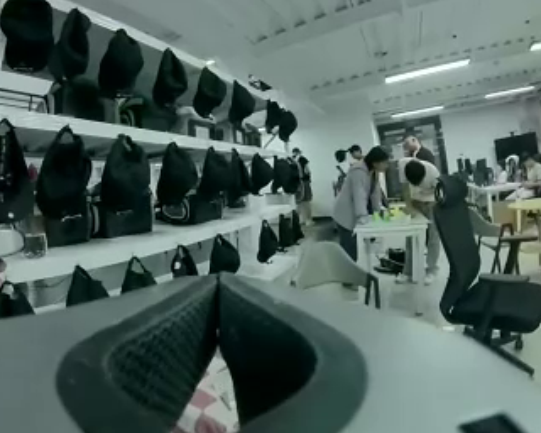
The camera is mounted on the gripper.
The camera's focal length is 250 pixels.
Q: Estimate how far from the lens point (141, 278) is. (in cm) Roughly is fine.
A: Its depth is about 76 centimetres.
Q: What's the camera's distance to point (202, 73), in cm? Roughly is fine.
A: Roughly 106 centimetres from the viewpoint.
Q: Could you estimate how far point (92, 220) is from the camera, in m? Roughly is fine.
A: I'd estimate 0.86 metres.
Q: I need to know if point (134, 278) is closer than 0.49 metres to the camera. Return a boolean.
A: false
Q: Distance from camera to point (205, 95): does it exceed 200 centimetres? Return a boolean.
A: false
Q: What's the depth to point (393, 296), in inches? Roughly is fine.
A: Looks like 99 inches.
